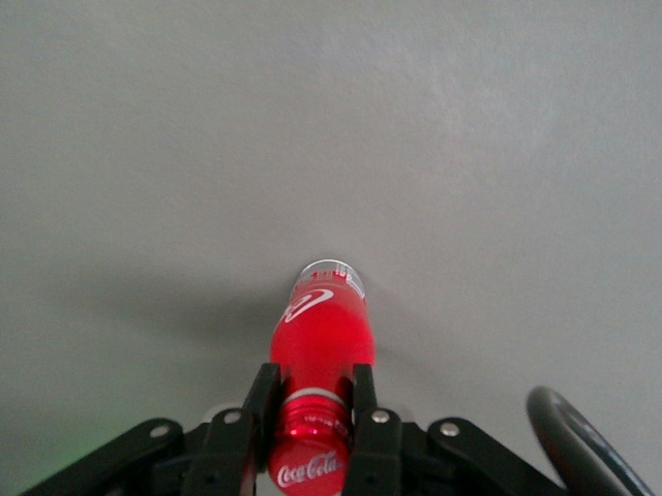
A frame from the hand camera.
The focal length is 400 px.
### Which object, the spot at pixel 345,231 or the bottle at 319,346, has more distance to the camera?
The spot at pixel 345,231.

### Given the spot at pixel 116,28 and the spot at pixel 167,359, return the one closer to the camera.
The spot at pixel 116,28.

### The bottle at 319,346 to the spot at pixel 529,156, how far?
21.9 centimetres.

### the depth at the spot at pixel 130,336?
30.9 centimetres.

